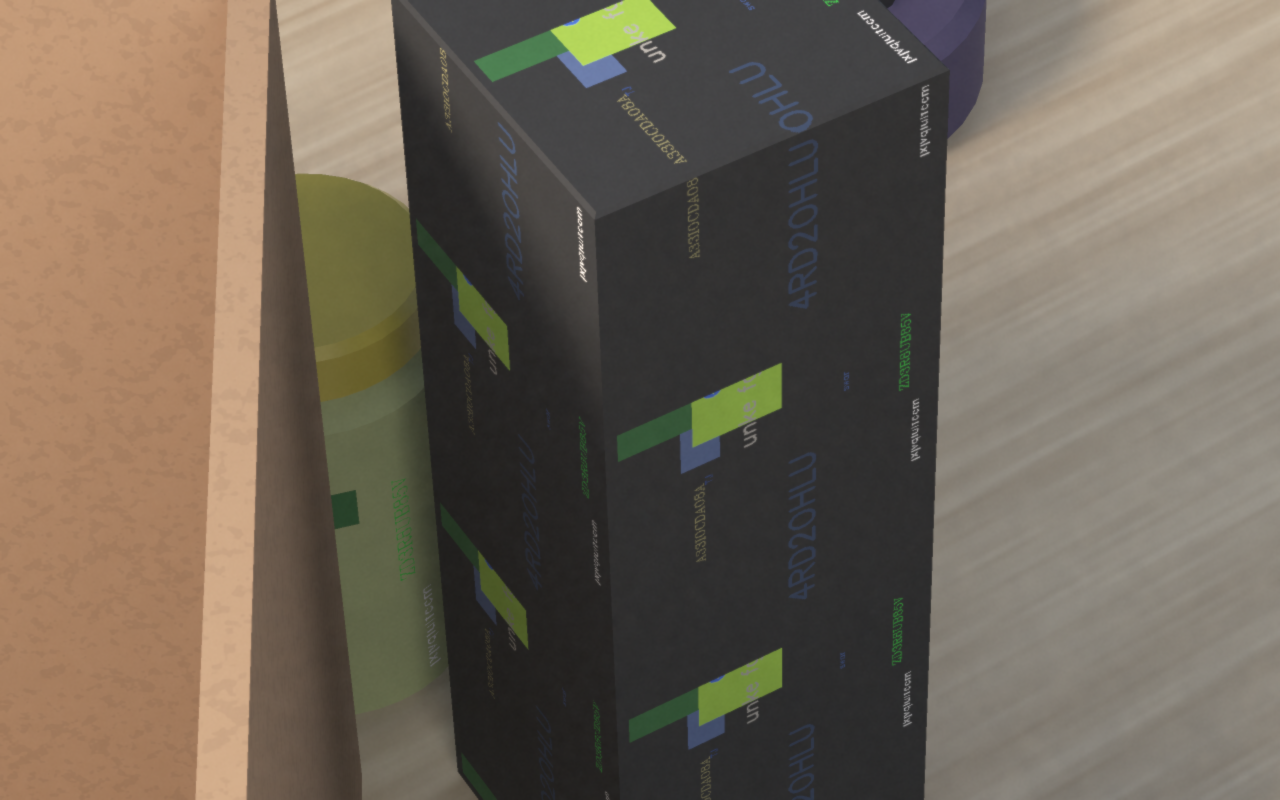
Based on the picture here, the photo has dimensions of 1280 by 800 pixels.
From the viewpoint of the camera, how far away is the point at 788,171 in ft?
2.326

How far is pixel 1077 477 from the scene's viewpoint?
0.940m

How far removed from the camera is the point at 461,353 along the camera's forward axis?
77.6cm

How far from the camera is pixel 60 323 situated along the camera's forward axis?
0.777 metres

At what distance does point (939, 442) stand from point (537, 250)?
0.247 metres

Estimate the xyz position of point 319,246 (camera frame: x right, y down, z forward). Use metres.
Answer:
(-0.064, -0.031, 0.838)

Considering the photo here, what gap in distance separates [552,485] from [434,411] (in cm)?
5.1

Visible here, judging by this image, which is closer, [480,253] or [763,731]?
[480,253]

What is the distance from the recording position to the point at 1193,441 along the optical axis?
0.947 m

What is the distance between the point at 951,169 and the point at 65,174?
317mm

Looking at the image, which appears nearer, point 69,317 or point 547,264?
point 547,264

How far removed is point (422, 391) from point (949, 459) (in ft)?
0.513

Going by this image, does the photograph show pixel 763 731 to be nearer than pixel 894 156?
No

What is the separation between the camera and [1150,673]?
89.9 cm

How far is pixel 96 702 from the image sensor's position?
852 millimetres

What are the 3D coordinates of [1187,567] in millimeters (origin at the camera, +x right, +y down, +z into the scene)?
(120, 37, 920)

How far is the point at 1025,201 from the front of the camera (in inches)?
39.57

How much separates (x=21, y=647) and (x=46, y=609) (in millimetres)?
13

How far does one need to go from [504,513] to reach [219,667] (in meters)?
0.182

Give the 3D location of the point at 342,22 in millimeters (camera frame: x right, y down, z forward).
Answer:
(-75, -95, 1059)

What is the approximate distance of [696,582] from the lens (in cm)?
76.6
